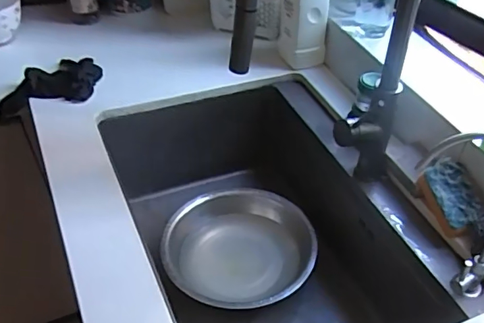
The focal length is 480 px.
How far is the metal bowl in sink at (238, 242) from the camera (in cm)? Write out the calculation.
Endpoints: (159, 249), (317, 249)
True size ≈ 29.8 cm
Size in the image = 317 - 159 = 158 px
Distance from the camera = focal length × true size / size in the image = 480 × 29.8 / 158 = 90.5 cm
